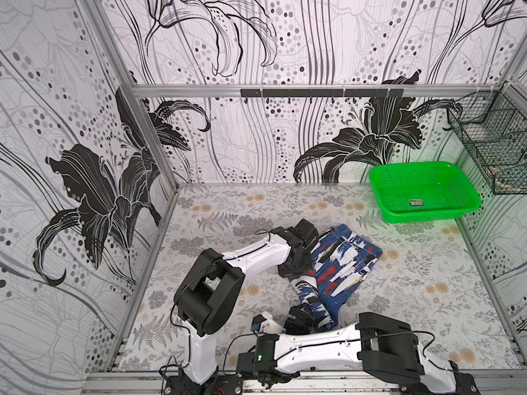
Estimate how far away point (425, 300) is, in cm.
91.0
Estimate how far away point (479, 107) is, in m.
0.965
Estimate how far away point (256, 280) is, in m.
0.964
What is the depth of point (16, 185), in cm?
57.0
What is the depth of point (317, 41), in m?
0.844
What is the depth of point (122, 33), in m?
0.818
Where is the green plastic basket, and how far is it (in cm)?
(405, 192), 120.2 cm
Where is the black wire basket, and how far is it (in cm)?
(510, 142), 90.5 cm
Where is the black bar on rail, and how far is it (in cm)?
(254, 92), 93.1 cm
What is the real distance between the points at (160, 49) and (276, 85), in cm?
35.1
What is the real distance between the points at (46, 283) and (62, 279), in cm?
5.0
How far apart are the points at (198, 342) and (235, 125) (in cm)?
76.4
